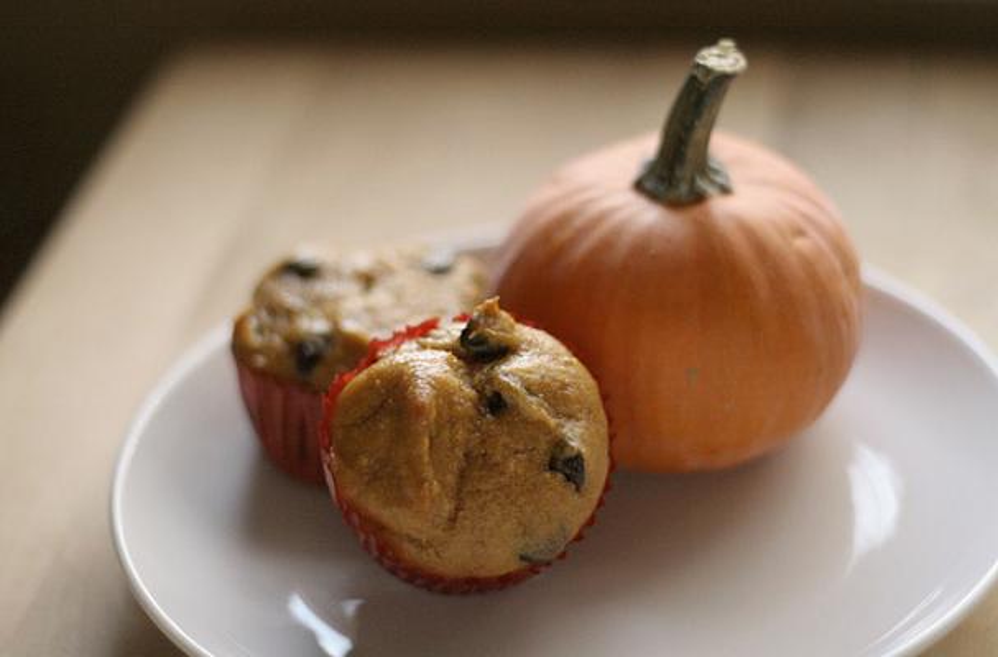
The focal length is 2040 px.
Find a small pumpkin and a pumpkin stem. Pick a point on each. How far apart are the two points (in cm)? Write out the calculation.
Small pumpkin: at (693, 284), depth ≈ 51.1 cm
Pumpkin stem: at (693, 132), depth ≈ 52.2 cm
Difference across the image ≈ 4.0 cm
Depth difference = 52.2 − 51.1 = 1.1 cm
Total distance = √(difference across the image² + depth difference²) = √(4.0² + 1.1²) = 4.1 cm
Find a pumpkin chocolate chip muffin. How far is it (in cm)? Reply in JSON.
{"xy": [467, 450], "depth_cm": 46.9}
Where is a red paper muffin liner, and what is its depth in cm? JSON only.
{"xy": [375, 531], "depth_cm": 47.5}
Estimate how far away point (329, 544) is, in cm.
52.2
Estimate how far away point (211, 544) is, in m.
0.518
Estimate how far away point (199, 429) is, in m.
0.555
